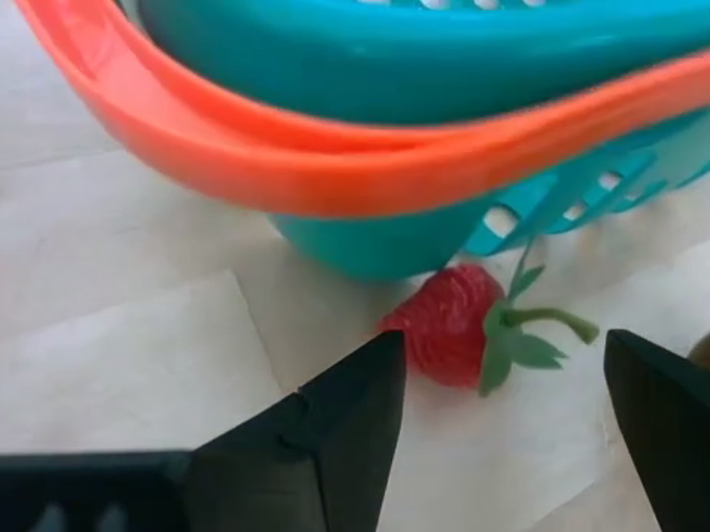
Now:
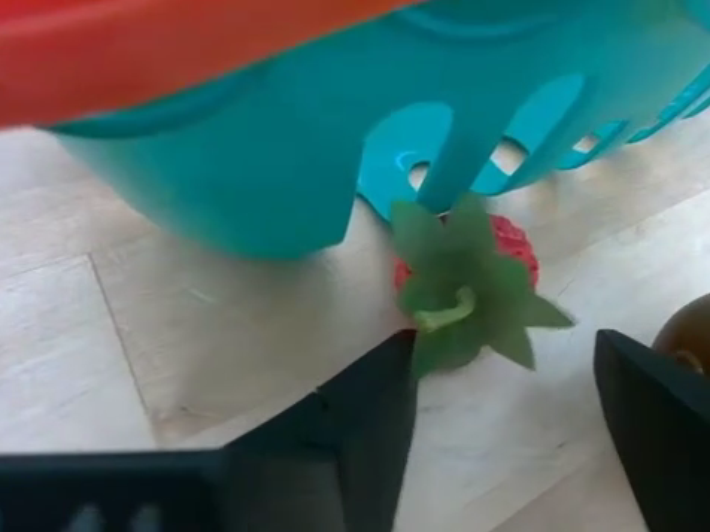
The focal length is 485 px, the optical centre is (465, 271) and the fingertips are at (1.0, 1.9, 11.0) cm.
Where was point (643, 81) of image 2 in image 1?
[689, 151]
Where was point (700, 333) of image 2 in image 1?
out of view
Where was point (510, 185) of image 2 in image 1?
[570, 227]
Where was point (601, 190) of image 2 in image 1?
[637, 228]
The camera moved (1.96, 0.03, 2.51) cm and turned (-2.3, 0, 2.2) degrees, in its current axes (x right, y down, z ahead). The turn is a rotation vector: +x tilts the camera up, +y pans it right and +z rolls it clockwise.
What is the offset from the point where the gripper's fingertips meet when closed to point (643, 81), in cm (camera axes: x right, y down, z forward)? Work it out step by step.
Match in image 1: (689, 151)
Lens distortion: small
With the camera's turn undone = (689, 151) rotated by (2.3, 0, -2.2) degrees = (686, 121)
Parallax in x = 686 - 643 = 43 px
Pixels from centre = 686 - 465 = 221 px
Depth = (focal length × move right - pixels from centre × move ahead) / parallax = (485 × 1.96 - 221 × 2.51) / 43 = (950.6 - 554.71) / 43 = 395.89 / 43 = 9.2 cm
Right of the camera = (x - centre x) × depth / focal length = (643 - 465) × 9.2 / 485 = 3.4 cm
Down from the camera = (y - centre y) × depth / focal length = (81 - 271) × 9.2 / 485 = -3.6 cm
From the fingertips = (right, down, depth) - fingertips = (3.4, -3.6, 9.2) - (1.0, 1.9, 11.0) = (2.4, -5.5, -1.8) cm
Is that point where the fingertips would close? no
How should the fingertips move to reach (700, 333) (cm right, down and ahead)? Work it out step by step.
Match in image 1: out of view, so can't triangulate
Depth ≈ 9.6 cm
Right of the camera = (x - centre x) × depth / focal length = (700 - 465) × 9.6 / 485 = 4.7 cm
Down from the camera = (y - centre y) × depth / focal length = (333 - 271) × 9.6 / 485 = 1.2 cm
From the fingertips = (right, down, depth) - fingertips = (4.7, 1.2, 9.6) - (1.0, 1.9, 11.0) = (3.7, -0.7, -1.4) cm
Is that point where the fingertips would close? maybe
